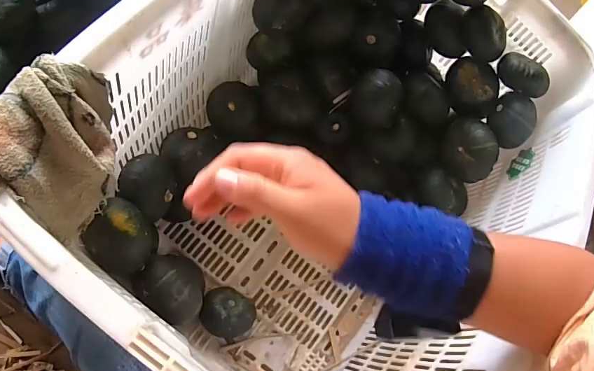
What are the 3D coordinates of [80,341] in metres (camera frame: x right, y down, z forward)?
(-0.207, 0.151, 0.360)

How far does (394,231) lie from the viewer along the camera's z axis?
262mm

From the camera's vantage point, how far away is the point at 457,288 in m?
0.263

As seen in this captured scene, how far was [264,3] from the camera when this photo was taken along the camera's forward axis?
1.664ft

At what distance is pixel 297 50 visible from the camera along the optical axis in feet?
1.965

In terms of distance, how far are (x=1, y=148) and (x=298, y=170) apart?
0.197m

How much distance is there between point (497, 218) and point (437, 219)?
34.8 centimetres

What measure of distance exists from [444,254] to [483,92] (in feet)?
1.402

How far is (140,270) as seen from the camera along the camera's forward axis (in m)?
0.459

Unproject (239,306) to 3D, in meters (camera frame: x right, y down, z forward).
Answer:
(-0.074, 0.162, 0.556)

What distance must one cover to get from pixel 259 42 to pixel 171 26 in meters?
0.217

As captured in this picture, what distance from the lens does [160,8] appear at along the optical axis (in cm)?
33.9

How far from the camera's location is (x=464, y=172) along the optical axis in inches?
24.32

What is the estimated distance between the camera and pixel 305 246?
0.869ft

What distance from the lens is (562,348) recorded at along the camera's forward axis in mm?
244

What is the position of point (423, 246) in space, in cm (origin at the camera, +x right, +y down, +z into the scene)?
(8.0, 3.6, 26.0)
